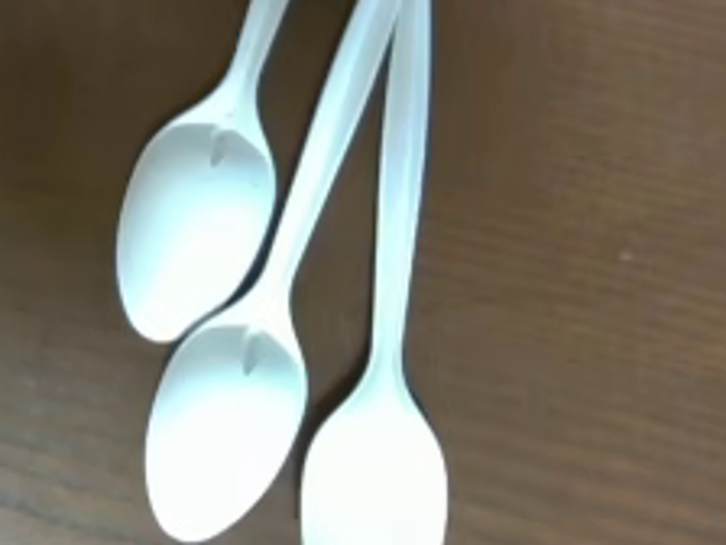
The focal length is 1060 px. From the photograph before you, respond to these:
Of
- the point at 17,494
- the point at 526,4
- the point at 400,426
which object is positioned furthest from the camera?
the point at 526,4

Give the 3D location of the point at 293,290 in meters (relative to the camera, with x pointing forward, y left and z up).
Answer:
(0.280, 0.019, -0.005)

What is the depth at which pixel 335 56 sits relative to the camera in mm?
287

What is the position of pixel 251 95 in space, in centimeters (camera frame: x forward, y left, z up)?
(27.8, 3.0, 4.6)

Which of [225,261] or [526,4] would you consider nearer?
[225,261]

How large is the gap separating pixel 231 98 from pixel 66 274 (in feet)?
0.206

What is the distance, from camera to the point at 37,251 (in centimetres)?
26.3

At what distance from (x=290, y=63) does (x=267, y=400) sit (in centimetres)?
8.9

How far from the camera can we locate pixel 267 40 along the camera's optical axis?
281 millimetres

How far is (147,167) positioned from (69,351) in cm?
5.2

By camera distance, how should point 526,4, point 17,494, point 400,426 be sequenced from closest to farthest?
1. point 17,494
2. point 400,426
3. point 526,4

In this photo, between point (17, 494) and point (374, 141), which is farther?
point (374, 141)

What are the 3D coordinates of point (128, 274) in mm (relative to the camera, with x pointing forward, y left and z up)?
(267, 61, 0)

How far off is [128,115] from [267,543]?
118 mm

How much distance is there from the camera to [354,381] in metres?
0.282

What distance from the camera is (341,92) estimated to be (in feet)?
0.937

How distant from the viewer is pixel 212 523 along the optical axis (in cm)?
26.7

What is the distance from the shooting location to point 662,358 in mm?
305

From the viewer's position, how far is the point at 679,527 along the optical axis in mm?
303

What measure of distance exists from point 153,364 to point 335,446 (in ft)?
0.168

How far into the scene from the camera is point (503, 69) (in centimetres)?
29.9

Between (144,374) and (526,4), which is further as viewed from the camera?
(526,4)

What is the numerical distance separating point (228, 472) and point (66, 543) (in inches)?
1.81
